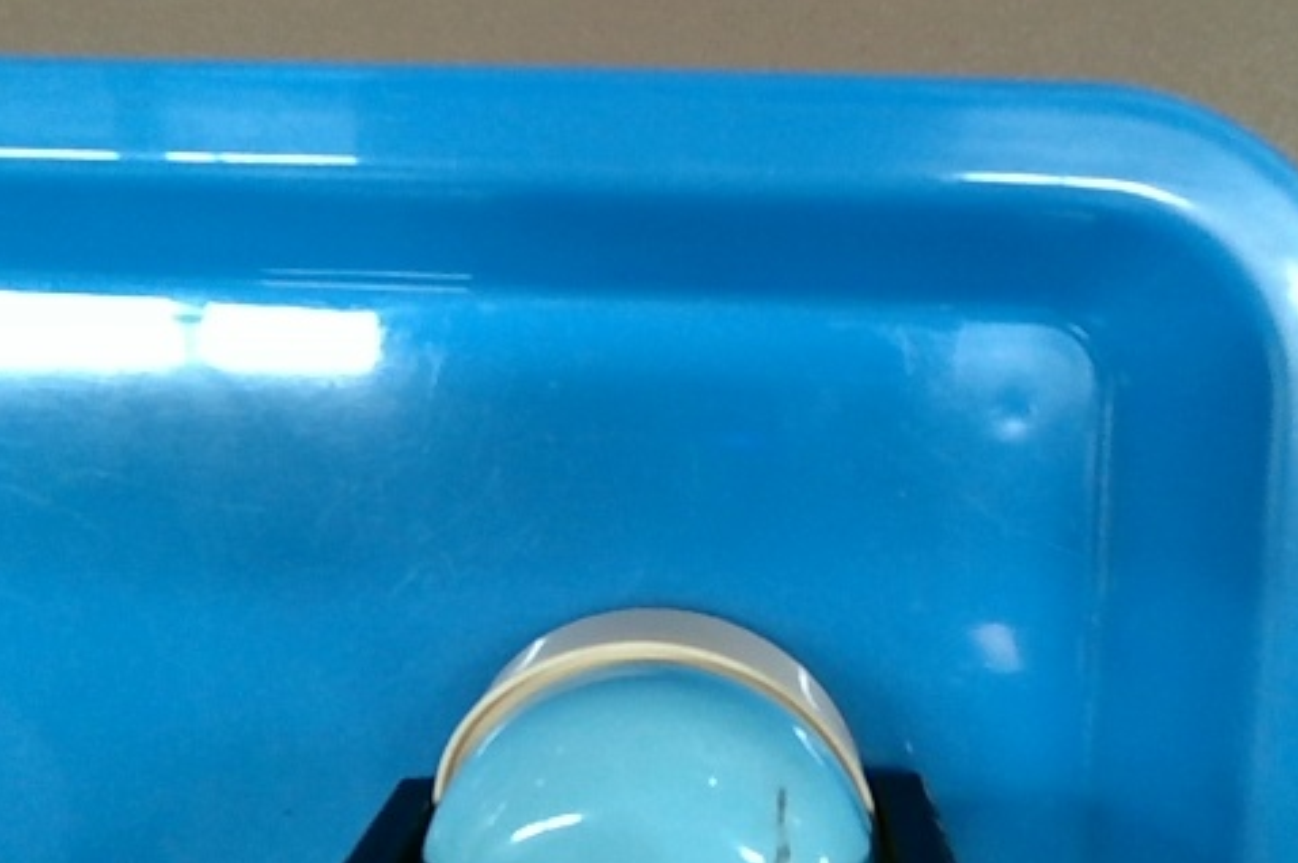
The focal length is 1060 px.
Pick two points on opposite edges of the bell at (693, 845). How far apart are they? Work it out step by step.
Real size ≈ 5.6 cm
Edges: (424, 845), (875, 845)
Apparent size = 875 − 424 = 451 px
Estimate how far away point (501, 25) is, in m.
0.15
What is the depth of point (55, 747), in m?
0.16
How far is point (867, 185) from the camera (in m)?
0.12
